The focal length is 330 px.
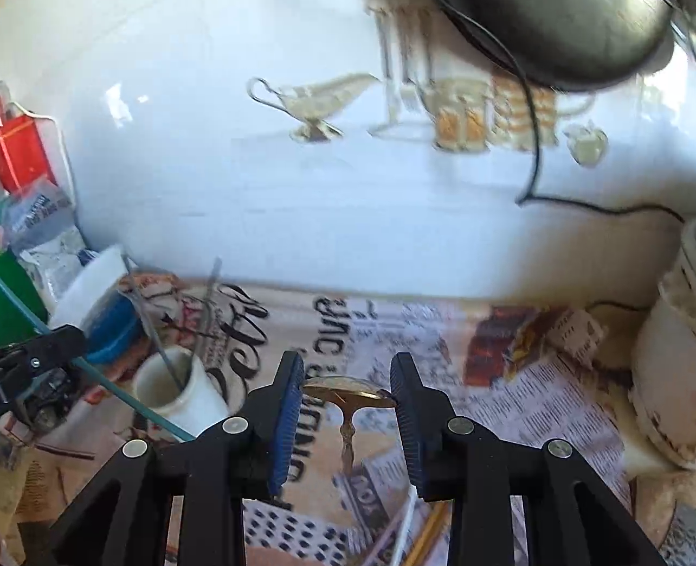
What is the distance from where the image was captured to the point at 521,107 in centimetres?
25.4

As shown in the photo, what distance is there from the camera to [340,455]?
1.068 ft

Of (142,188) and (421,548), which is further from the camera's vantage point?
(142,188)

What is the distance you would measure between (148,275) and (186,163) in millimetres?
199

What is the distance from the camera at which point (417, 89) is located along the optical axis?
0.269m

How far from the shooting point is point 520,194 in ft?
1.021

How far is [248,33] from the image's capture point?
25.4cm

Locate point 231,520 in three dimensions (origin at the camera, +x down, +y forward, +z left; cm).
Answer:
(4.5, 5.0, 2.2)

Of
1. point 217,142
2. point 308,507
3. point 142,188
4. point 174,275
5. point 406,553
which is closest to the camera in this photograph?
point 406,553

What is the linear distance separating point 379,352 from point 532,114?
33.1cm

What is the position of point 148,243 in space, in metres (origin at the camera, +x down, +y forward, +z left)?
(-0.064, 0.481, 0.328)

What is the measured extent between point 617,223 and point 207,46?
1.634 ft

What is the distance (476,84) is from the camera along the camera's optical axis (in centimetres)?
25.2

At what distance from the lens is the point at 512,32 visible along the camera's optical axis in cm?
16.9

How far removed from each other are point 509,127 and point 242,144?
28.3 cm

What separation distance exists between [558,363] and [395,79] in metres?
0.386

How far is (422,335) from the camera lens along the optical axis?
437 millimetres

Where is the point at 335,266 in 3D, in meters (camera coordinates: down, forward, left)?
(-0.022, 0.430, 0.016)

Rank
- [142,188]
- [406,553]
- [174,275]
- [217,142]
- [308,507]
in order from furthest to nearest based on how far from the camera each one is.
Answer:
1. [174,275]
2. [142,188]
3. [217,142]
4. [308,507]
5. [406,553]

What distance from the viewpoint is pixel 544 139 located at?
0.267m

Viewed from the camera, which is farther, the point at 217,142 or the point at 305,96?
the point at 217,142

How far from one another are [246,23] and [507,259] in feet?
1.268

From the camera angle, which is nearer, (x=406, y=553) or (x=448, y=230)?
(x=406, y=553)
